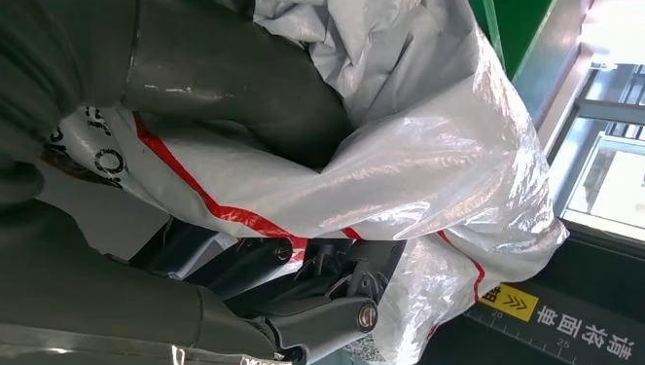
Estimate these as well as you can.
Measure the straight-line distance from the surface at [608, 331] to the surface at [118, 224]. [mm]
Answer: 337 mm
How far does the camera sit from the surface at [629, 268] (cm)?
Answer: 29.2 cm
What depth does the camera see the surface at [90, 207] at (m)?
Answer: 0.259 m
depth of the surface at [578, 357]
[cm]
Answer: 27.1 cm
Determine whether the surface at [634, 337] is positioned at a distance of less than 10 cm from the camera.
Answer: no
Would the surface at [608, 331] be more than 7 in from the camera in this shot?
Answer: yes
